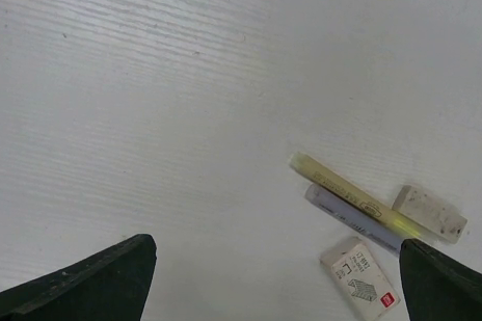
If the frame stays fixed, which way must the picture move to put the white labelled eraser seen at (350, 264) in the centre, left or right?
left
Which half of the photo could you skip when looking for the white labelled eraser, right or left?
left
